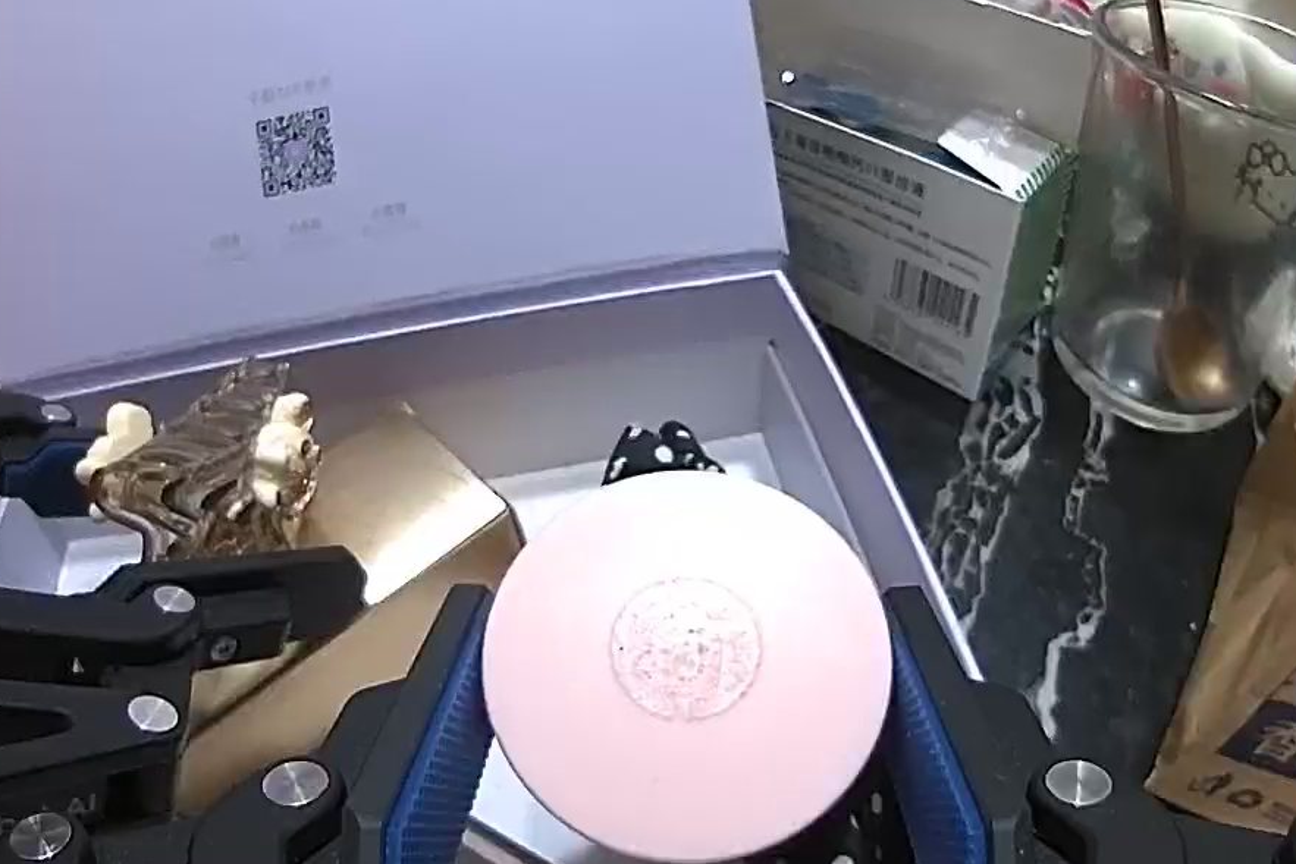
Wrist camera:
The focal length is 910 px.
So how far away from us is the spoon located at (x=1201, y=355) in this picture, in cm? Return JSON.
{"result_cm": 22.8}
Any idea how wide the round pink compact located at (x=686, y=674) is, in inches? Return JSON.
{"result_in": 2.0}
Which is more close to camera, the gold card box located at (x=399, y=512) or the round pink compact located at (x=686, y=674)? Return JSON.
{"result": "round pink compact"}
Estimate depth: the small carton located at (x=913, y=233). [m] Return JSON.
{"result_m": 0.240}
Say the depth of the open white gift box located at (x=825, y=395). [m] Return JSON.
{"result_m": 0.191}
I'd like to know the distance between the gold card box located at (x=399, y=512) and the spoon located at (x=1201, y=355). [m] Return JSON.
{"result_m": 0.214}
